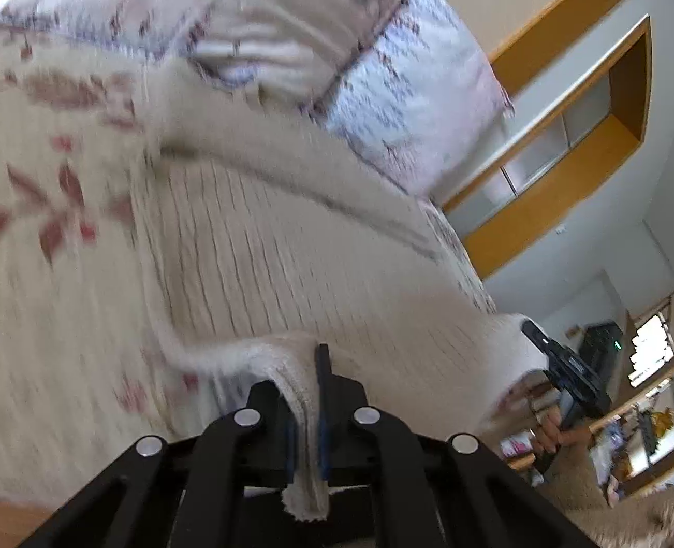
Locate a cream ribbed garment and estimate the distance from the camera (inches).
(257, 260), 8 inches

